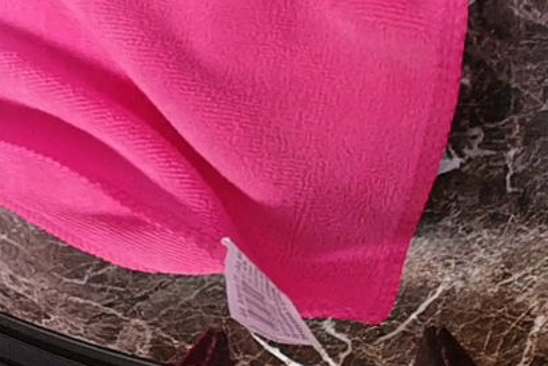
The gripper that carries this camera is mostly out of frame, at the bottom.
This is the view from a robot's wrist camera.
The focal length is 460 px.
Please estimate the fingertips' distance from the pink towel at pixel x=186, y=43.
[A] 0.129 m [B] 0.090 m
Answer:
[B] 0.090 m
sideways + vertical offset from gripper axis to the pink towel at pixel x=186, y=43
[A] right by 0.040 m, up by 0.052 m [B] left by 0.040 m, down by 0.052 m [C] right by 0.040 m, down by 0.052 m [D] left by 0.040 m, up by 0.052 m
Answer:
[D] left by 0.040 m, up by 0.052 m
